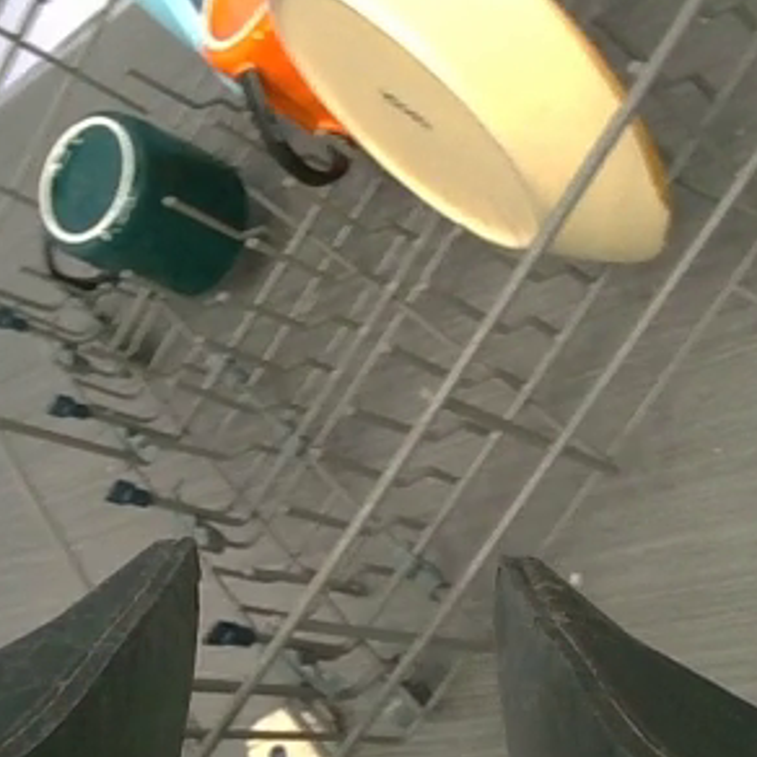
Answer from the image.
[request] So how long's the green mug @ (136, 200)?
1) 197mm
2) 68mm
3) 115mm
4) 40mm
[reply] 3)
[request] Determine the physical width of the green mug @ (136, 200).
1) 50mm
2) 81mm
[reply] 2)
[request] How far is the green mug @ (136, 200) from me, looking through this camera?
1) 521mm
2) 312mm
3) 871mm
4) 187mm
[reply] 1)
